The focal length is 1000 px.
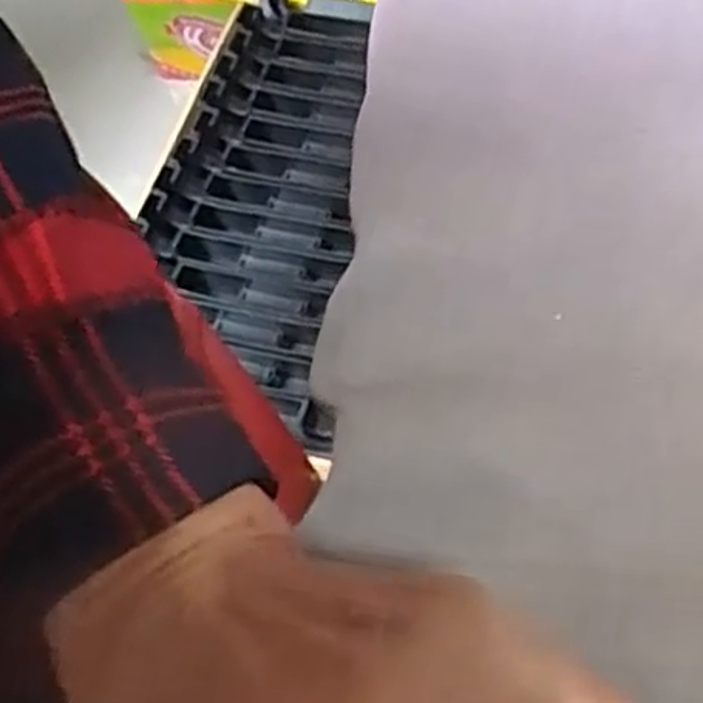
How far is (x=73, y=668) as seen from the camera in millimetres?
208

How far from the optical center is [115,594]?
211 mm

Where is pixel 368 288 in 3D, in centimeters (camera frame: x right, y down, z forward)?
(0.5, -1.8, 28.1)

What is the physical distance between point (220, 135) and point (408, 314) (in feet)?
1.584

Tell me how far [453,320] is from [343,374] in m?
0.034

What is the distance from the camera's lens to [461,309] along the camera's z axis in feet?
0.901

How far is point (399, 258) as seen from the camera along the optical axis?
28.2 centimetres

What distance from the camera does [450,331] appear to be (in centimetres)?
27.3

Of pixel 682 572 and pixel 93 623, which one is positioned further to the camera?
pixel 682 572

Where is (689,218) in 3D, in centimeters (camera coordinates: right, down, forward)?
(9.6, -3.8, 27.6)

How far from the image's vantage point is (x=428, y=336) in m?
0.270

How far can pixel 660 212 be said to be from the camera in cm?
27.8

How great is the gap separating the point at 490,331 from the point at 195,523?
97mm

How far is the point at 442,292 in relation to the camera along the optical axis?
278 mm

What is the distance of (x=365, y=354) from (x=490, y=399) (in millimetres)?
37

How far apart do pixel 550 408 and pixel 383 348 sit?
1.90 inches

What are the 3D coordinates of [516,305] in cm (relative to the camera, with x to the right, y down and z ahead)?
(4.6, -1.3, 27.1)

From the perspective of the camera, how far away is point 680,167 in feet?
0.922

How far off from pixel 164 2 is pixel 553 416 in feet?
2.645
